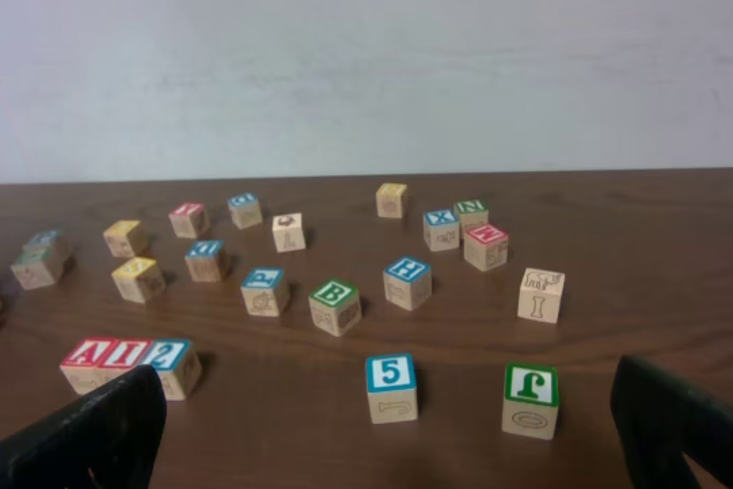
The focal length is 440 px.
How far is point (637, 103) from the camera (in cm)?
53.6
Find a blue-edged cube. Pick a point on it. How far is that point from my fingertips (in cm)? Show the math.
Where the fingertips would meet: at (379, 404), depth ≈ 9.5 cm
Blue-edged cube: at (409, 272), depth ≈ 37.0 cm
Ahead = object depth - fingertip depth = 37.0 - 9.5 = 27.5 cm
Right of the fingertips ≈ 2.5 cm
Down from the fingertips ≈ -1.0 cm
Straight-line distance = √(ahead² + right² + down²) = √(27.5² + 2.5² + (-1.0)²) = 27.6 cm
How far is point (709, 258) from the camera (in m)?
0.401
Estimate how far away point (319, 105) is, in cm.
59.3
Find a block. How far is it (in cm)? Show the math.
Pixel: (530, 405)
Edges: (528, 435), (534, 366)
Apparent size = √((534 - 528)² + (435 - 366)²) = 69 px
Actual size ≈ 4.0 cm
Depth = focal length · actual size / apparent size = 440 · 4.0 / 69 = 25.5 cm
